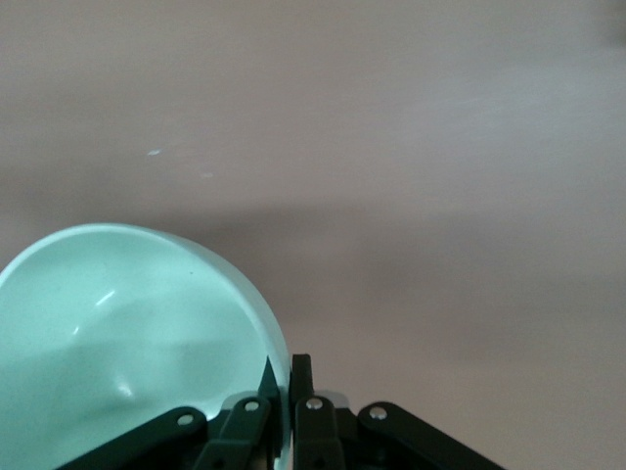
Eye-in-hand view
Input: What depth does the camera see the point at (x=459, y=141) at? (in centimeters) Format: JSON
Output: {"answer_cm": 31.8}
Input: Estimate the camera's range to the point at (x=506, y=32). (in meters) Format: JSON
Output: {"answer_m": 0.297}
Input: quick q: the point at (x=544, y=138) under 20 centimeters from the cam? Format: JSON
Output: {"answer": false}
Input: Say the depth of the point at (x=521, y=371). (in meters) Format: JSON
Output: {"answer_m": 0.345}
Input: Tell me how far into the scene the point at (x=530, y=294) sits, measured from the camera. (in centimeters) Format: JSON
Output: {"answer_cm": 33.1}
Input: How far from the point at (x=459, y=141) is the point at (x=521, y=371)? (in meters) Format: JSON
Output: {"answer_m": 0.217}
